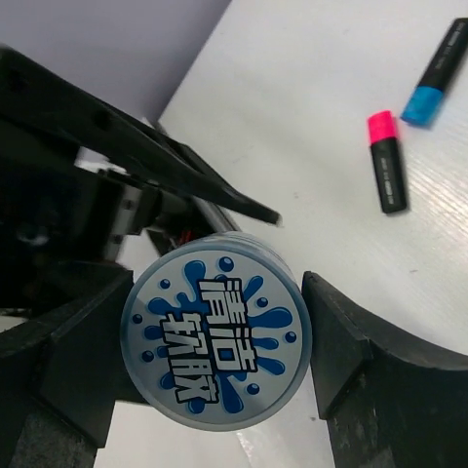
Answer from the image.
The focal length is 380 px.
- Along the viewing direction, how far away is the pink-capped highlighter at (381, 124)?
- 380 mm
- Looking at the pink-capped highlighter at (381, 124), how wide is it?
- 25 mm
